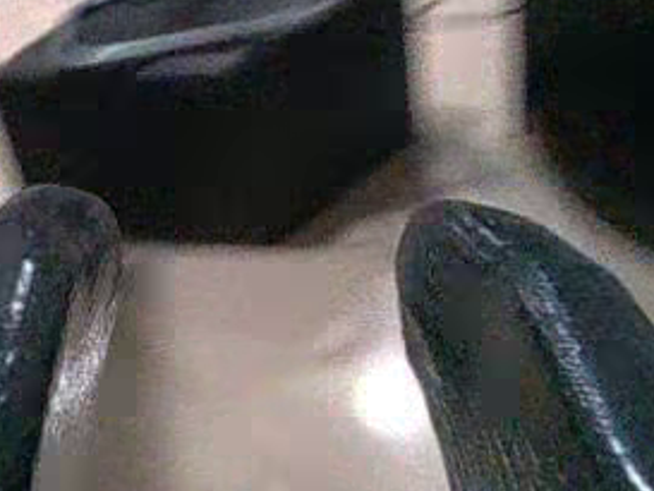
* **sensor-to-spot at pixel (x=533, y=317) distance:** 8 centimeters.
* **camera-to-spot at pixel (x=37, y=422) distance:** 6 centimeters.
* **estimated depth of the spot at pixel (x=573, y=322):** 8 centimeters.
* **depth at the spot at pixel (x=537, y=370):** 7 centimeters.
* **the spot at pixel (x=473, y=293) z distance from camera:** 9 centimeters.
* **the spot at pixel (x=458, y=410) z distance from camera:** 9 centimeters.
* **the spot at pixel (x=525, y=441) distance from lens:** 8 centimeters.
